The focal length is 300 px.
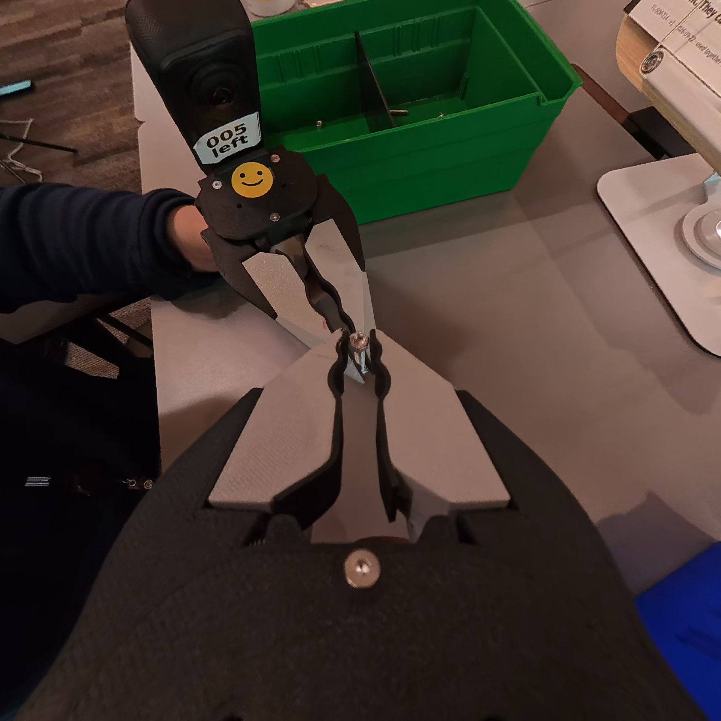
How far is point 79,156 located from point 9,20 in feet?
6.360

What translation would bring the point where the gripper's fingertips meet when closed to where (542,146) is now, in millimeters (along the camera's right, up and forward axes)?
(217, 240, 207)

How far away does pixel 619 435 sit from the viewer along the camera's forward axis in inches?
9.50

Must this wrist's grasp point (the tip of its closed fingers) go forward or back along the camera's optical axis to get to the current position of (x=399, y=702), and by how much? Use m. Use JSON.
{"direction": "back", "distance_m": 0.116}

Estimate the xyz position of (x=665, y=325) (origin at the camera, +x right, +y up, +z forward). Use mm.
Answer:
(273, 31, 270)

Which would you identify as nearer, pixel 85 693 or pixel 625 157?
pixel 85 693

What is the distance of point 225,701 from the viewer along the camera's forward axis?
0.037m

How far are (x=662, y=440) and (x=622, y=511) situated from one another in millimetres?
67

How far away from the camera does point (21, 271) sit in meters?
0.300

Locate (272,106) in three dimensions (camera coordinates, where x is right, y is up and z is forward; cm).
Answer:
(-11.0, 31.4, 37.5)

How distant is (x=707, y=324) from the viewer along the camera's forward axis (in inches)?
10.35

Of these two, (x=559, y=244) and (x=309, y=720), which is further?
(x=559, y=244)

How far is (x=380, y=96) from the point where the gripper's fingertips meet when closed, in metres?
0.287

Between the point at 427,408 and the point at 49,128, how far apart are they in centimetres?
282.0

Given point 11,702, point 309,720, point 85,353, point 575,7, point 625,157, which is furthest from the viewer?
point 85,353

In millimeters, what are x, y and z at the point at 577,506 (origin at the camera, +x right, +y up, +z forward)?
(46, -31, 63)

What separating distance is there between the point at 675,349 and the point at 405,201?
281mm

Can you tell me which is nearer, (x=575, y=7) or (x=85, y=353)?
(x=575, y=7)

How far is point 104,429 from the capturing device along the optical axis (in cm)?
31.5

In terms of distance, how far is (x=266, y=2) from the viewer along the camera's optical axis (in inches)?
20.29

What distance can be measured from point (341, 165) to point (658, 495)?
0.360m

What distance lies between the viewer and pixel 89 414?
310mm

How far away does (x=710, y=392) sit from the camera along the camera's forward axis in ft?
0.811

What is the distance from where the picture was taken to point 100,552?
277mm

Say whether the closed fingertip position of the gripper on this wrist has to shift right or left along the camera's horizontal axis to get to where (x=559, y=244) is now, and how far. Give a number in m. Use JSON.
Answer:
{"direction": "right", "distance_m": 0.204}

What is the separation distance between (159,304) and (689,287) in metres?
0.521

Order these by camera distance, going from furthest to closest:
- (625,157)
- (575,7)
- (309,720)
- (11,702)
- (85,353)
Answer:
(85,353) → (575,7) → (625,157) → (11,702) → (309,720)
